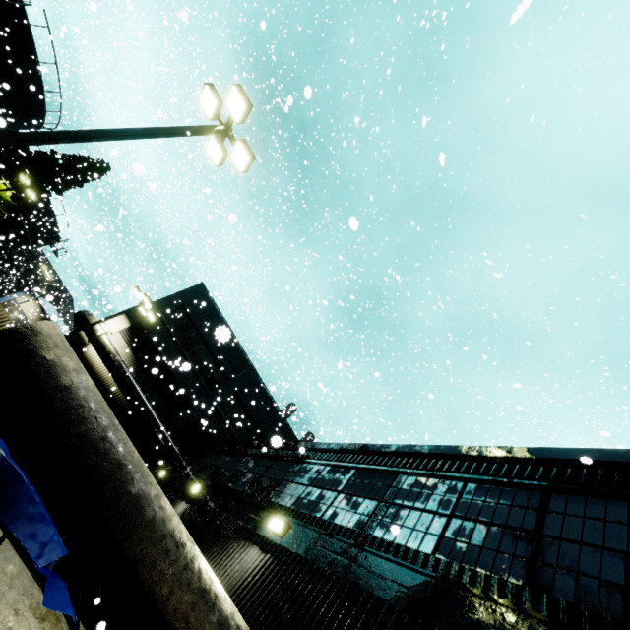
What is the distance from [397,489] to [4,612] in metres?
6.12

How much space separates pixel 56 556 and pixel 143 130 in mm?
9255

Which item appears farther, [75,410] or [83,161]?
[83,161]

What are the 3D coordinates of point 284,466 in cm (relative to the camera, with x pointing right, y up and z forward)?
(-91, -458, 955)

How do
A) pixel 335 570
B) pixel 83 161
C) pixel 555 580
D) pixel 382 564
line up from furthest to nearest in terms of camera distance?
1. pixel 83 161
2. pixel 335 570
3. pixel 382 564
4. pixel 555 580

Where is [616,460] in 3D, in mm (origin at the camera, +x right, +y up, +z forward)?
(3732, -1796, 3896)

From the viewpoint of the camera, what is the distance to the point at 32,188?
102ft

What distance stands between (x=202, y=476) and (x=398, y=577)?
10821mm

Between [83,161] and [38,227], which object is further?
[38,227]

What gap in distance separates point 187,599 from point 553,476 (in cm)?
508

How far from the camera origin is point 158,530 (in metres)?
4.08

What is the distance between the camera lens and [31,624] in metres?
4.60

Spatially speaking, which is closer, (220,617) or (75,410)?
(75,410)

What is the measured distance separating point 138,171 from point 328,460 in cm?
741

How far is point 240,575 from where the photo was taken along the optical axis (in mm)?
5898

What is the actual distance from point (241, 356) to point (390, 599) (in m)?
23.1

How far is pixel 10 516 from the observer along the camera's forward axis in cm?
580

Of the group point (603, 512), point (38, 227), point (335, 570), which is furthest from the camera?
point (38, 227)

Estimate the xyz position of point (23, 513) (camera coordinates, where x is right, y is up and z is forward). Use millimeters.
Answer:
(-5523, -3754, 5961)

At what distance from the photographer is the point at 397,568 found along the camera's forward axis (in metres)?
4.30

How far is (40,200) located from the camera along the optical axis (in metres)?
35.0

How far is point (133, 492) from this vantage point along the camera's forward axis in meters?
4.04

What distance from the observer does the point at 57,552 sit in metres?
6.16
